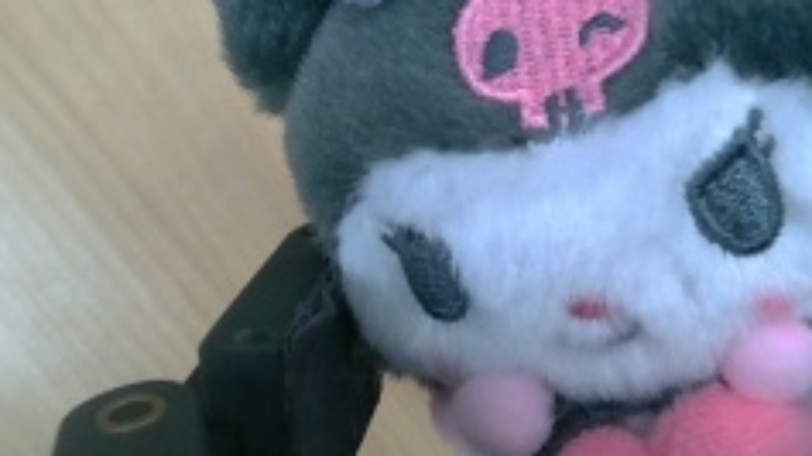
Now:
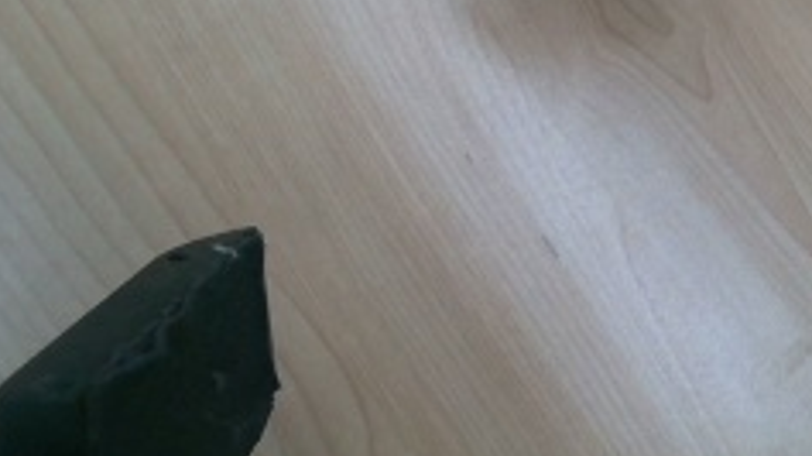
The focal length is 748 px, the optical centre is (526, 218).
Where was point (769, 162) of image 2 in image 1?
hidden
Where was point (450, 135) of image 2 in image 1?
hidden
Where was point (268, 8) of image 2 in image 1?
[242, 142]
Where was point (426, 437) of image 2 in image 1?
[374, 443]
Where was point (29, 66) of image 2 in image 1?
[80, 198]
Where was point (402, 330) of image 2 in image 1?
hidden
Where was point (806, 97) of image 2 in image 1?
hidden
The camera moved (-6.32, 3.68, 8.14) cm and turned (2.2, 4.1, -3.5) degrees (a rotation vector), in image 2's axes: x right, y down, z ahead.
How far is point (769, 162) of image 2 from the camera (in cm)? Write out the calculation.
In image 1: hidden, so can't triangulate
Depth ≈ 25.2 cm
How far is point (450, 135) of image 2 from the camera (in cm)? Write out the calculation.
In image 1: hidden, so can't triangulate
Depth ≈ 23.8 cm
